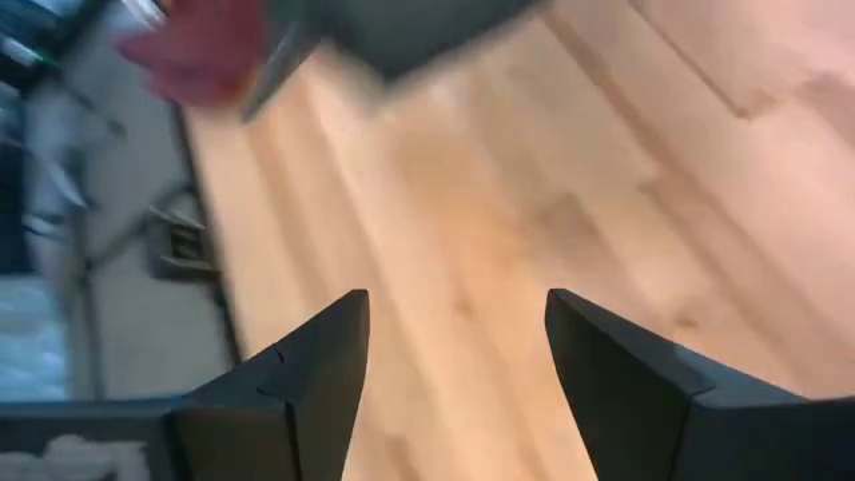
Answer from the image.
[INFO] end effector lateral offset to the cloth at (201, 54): 8.6 inches left
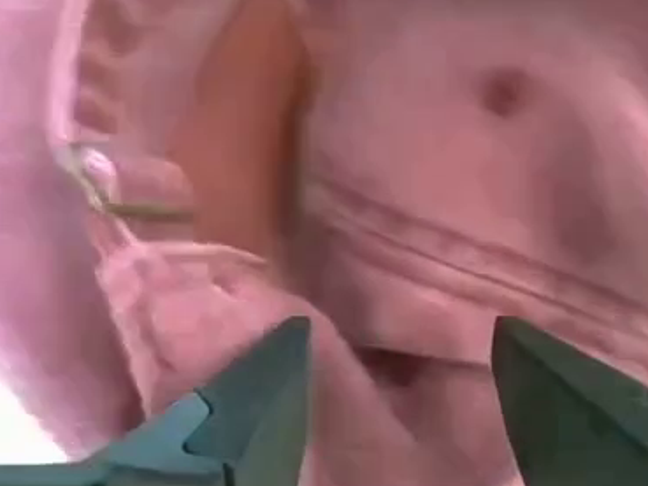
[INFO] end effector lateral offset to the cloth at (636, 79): 1.9 inches right
